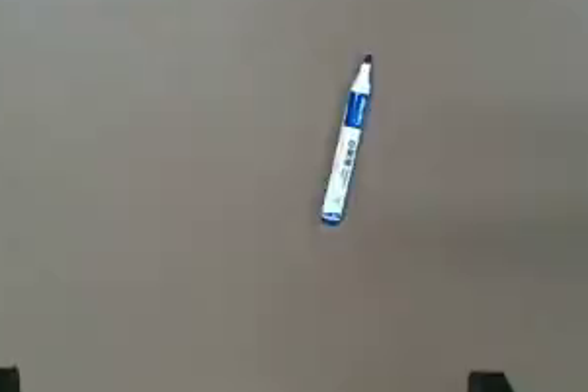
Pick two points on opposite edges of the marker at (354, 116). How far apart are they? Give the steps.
Physical span: about 13.9 cm
Opposite edges: (329, 225), (369, 54)
Apparent span = sqrt((369 - 329)^2 + (225 - 54)^2) = 176 px
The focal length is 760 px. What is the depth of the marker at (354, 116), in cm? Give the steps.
Depth = focal length * physical span / apparent span = 760 * 13.9 / 176 = 60.0 cm
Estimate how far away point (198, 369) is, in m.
0.63
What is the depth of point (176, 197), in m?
0.62
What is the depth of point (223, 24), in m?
0.60
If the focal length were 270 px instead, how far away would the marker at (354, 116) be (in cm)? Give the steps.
Depth = focal length * physical span / apparent span = 270 * 13.9 / 176 = 21.3 cm
